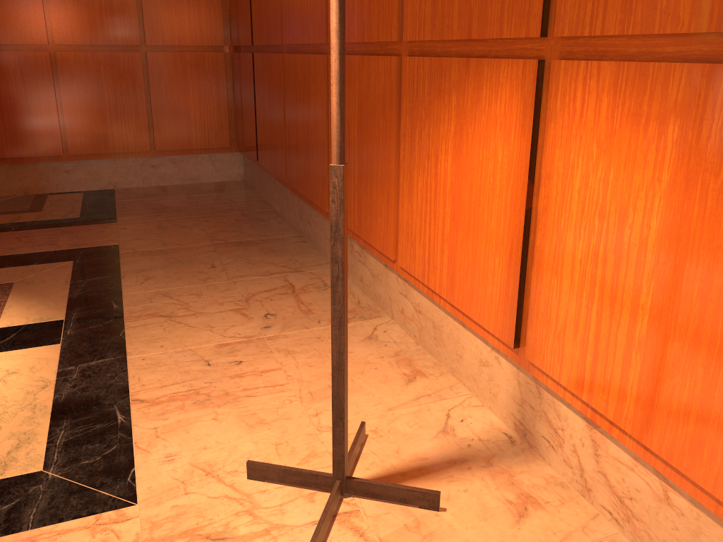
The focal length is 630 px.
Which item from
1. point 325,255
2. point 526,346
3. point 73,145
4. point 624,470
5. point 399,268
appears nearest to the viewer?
point 624,470

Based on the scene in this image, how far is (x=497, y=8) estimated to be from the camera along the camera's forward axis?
1597 millimetres

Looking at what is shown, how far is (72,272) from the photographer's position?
3.12m

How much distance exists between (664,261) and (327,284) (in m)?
1.94

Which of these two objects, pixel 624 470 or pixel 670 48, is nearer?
pixel 670 48

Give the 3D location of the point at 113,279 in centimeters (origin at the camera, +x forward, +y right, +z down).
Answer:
(302, -120, 16)

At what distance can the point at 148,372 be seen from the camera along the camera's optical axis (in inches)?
84.6

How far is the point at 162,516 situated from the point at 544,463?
0.99 m

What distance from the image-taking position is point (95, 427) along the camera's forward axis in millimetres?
1837

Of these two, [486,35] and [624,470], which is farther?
[486,35]

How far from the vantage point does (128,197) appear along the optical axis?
15.4 ft

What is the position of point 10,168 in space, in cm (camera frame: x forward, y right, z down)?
(468, -263, -58)

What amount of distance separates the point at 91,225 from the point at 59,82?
136 centimetres

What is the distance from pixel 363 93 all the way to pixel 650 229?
1.52 m

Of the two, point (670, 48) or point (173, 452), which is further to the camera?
point (173, 452)

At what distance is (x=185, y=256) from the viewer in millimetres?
3363

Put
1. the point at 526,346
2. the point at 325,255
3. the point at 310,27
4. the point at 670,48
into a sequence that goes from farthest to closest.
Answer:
the point at 325,255, the point at 310,27, the point at 526,346, the point at 670,48

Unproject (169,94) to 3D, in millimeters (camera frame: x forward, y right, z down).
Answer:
(4897, -1500, -1189)

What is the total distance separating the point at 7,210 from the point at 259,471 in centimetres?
355

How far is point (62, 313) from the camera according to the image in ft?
8.62

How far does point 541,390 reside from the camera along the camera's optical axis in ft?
5.51

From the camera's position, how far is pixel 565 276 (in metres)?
1.46

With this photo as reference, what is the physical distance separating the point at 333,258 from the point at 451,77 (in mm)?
780
